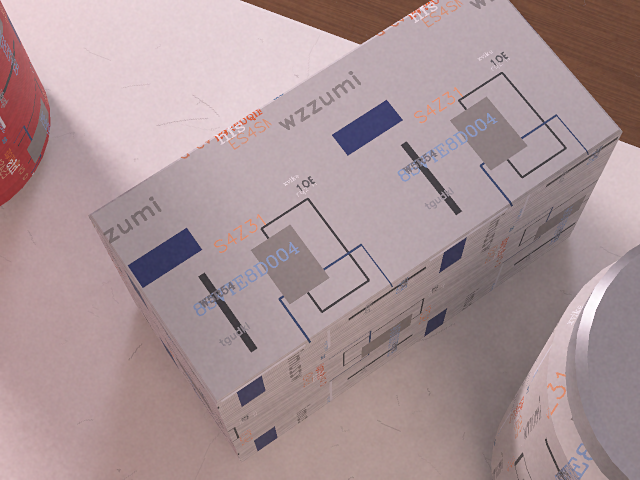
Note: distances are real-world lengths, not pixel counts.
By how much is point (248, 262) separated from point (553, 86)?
0.295ft

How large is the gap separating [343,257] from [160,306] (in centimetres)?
4.6

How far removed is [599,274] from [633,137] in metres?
0.974

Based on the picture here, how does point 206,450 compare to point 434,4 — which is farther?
point 206,450

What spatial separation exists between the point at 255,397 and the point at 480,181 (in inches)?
3.03

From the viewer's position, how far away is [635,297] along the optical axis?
0.239 m

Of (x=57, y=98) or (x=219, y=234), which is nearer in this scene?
(x=219, y=234)

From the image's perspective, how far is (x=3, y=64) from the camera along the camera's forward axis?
336 millimetres

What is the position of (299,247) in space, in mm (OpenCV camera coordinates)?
(-5, 2, 296)

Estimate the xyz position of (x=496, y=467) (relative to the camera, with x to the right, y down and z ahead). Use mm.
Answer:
(49, 63, 337)

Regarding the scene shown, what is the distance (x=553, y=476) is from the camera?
0.266 m

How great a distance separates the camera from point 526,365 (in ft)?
1.196

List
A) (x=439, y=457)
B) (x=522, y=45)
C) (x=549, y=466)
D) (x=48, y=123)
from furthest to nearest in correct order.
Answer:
1. (x=48, y=123)
2. (x=439, y=457)
3. (x=522, y=45)
4. (x=549, y=466)

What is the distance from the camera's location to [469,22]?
31.7 centimetres

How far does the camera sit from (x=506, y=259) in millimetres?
348

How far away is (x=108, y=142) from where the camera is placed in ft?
1.287

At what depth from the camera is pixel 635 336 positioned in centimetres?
23.6
